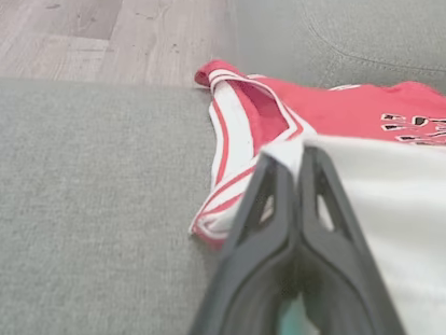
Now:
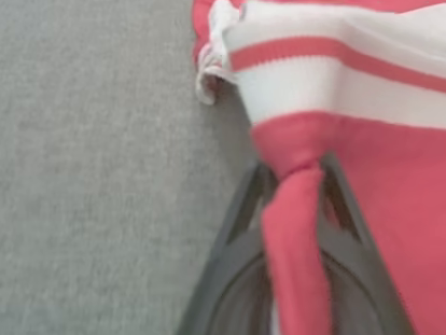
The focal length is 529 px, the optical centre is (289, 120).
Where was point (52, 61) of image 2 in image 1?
[42, 303]
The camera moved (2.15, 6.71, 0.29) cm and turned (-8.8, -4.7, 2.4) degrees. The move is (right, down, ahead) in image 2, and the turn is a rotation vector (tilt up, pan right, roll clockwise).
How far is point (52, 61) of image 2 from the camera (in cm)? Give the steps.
Match in image 1: (42, 303)
Lens distortion: small
With the camera's turn undone = (42, 303) rotated by (8.8, 4.7, -2.4) degrees = (107, 220)
Parallax in y = 220 − 61 = 159 px
Pixels from centre = 220 − 120 = 100 px
Depth = (focal length × move down − pixels from centre × move ahead) / parallax = (529 × 6.71 − 100 × 0.29) / 159 = (3549.59 − 29) / 159 = 3520.59 / 159 = 22.1 cm
